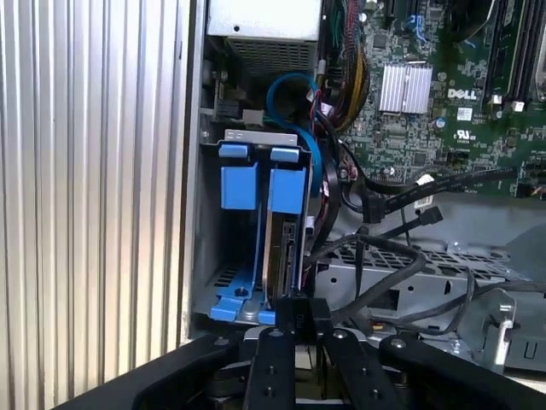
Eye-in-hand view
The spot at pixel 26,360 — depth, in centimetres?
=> Approximately 41.4 cm.
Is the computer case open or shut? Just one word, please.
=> Open
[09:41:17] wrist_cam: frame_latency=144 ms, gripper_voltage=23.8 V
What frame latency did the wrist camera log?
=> 144 ms
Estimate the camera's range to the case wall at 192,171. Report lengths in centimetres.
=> That's 19.5 cm.
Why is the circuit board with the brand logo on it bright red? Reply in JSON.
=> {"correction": "The circuit board is green, not red."}
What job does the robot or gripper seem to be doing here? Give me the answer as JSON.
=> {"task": "working on the inside of an open desktop computer, apparently to service or take apart its components"}
